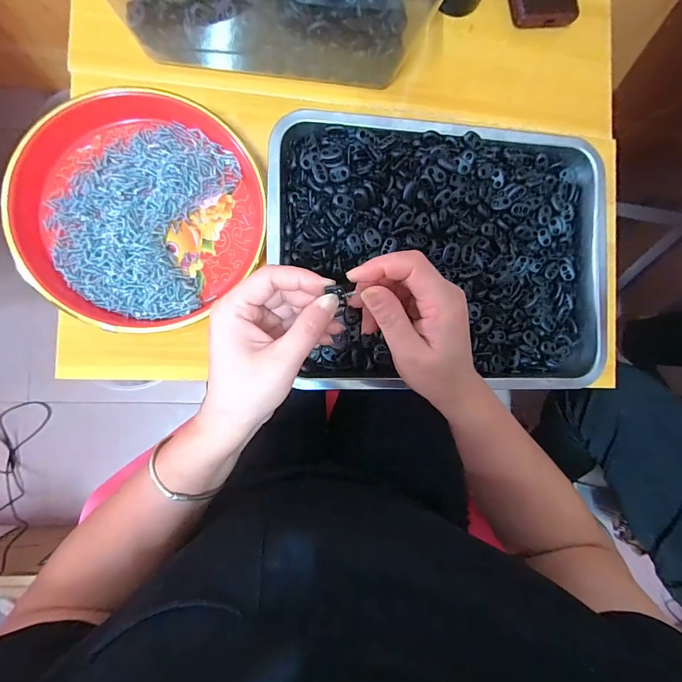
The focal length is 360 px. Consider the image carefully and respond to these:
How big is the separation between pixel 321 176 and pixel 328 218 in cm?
3.9

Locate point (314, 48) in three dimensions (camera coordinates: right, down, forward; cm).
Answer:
(-2.5, -27.8, 34.4)

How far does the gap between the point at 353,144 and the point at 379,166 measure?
0.035 meters

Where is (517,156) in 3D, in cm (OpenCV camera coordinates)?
(19.1, -19.9, 39.0)

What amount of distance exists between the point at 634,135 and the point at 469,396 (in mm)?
952

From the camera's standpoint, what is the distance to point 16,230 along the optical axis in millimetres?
321

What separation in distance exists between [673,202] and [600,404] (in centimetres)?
51.5

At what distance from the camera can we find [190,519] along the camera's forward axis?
0.272 meters

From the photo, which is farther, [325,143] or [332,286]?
[325,143]

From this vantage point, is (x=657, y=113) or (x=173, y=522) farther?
(x=657, y=113)

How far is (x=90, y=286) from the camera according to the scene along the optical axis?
33.8cm

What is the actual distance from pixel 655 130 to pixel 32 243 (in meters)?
1.113

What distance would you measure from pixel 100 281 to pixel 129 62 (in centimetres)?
25.3

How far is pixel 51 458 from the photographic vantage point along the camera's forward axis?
796mm

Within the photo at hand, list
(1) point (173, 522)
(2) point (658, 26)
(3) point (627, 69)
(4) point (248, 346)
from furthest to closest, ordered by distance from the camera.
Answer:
(3) point (627, 69) → (2) point (658, 26) → (1) point (173, 522) → (4) point (248, 346)

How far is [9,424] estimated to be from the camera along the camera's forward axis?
79.5 cm

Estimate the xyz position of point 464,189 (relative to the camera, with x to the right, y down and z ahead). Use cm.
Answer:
(12.5, -15.3, 36.5)

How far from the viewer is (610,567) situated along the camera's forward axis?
300 millimetres

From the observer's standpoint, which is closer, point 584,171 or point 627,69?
point 584,171

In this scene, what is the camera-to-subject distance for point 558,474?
314 mm

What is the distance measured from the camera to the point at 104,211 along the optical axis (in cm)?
34.4

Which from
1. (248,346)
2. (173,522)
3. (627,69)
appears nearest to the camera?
(248,346)

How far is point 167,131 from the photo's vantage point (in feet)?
1.183
